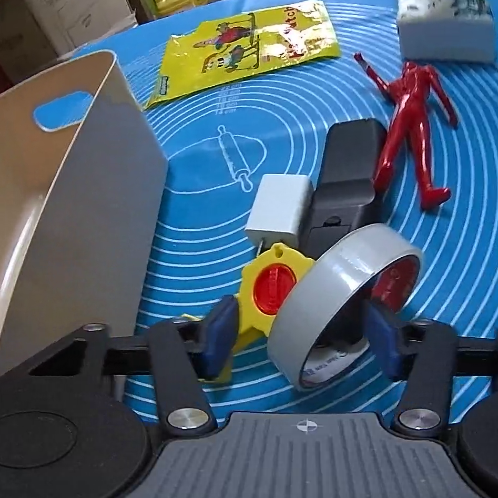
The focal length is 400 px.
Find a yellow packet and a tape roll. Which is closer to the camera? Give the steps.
Yellow packet: pixel (243, 46), depth ≈ 41.1 cm
Tape roll: pixel (374, 257), depth ≈ 15.3 cm
Comparison: 15.3 < 41.1
Answer: tape roll
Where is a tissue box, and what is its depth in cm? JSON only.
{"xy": [438, 27], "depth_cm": 30.4}
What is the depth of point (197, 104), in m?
0.373
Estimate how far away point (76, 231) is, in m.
0.185
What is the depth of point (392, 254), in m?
0.157
